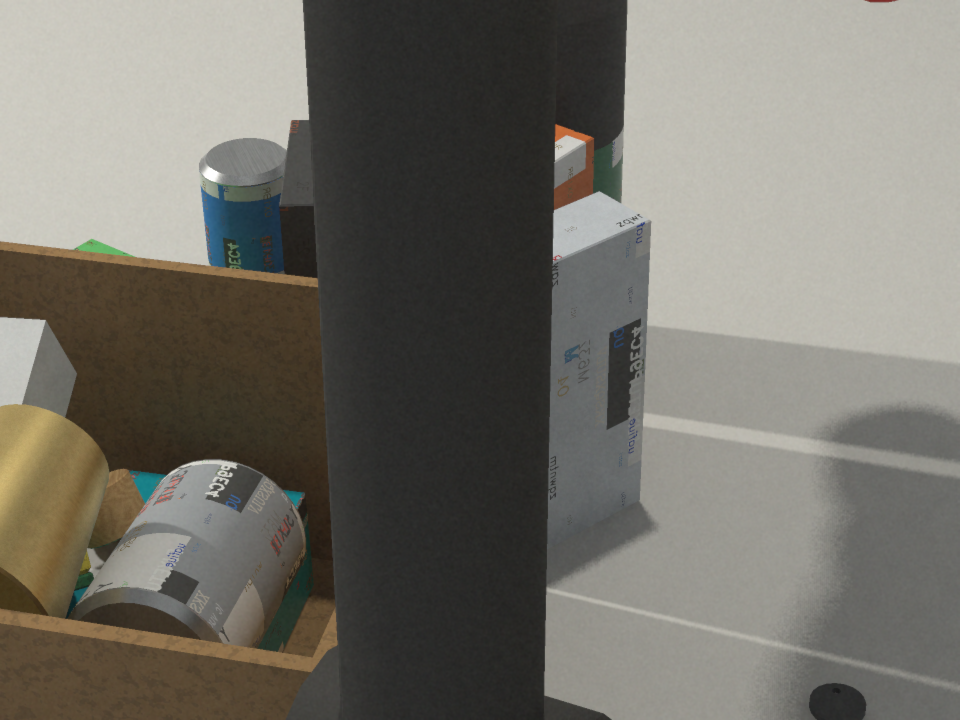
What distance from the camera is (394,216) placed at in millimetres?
508

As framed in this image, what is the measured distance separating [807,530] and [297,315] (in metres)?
0.301

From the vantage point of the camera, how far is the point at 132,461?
1.030 m

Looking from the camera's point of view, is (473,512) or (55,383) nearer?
(473,512)

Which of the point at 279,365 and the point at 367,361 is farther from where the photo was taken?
the point at 279,365

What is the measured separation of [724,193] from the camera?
1357 mm

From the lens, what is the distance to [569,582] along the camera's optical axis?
3.359 feet

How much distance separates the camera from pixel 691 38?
156.1 cm

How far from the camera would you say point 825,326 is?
121.9cm

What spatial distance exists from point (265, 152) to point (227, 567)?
0.364 m

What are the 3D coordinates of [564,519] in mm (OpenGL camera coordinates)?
(44, -83, -1043)

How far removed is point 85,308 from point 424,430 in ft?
1.561

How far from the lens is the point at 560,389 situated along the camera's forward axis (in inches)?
39.12

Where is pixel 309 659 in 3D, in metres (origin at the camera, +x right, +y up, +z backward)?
(-0.062, -0.109, -0.729)

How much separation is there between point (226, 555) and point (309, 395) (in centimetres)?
16.1

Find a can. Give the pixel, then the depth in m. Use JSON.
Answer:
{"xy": [202, 558], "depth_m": 0.824}

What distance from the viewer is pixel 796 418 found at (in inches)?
44.88

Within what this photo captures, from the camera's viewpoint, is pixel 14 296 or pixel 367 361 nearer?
pixel 367 361
